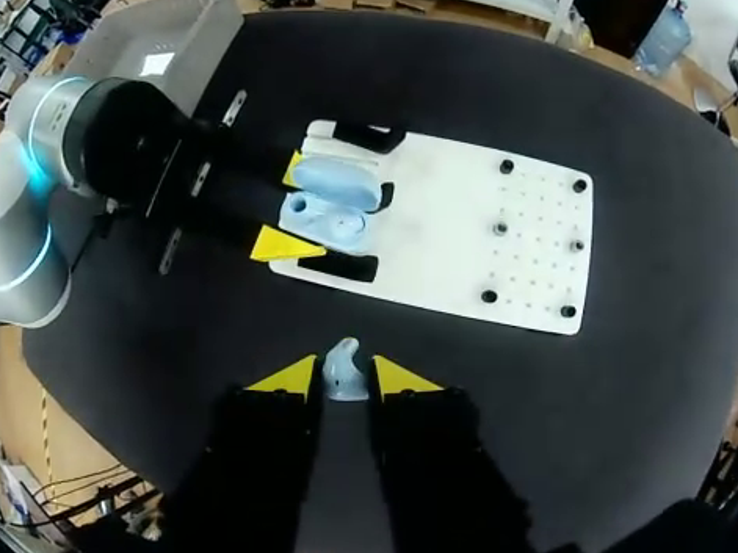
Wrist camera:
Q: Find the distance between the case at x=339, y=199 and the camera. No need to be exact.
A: I'd say 16 centimeters.
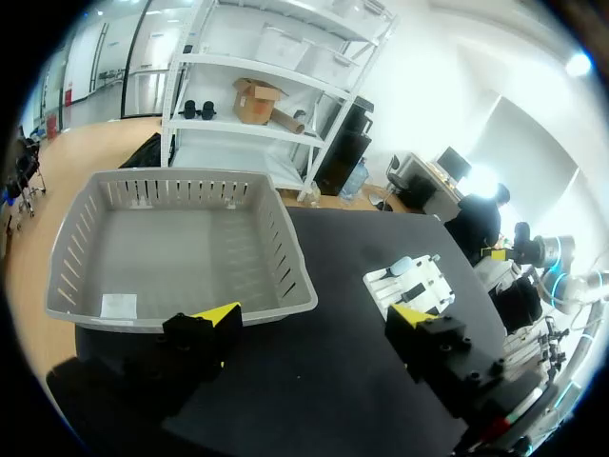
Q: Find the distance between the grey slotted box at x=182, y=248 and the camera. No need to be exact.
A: I'd say 26 centimeters.
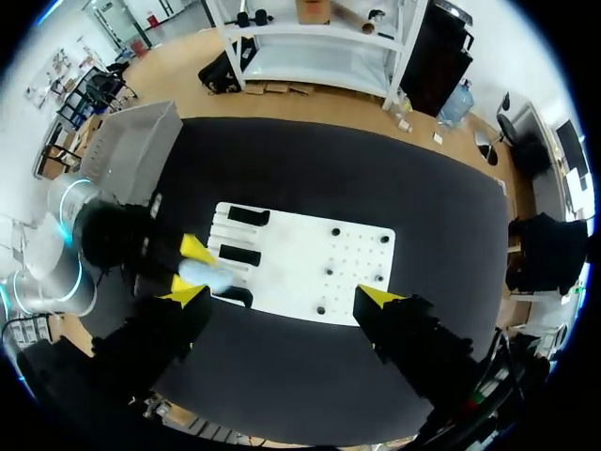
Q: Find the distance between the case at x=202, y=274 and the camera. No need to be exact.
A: I'd say 17 centimeters.
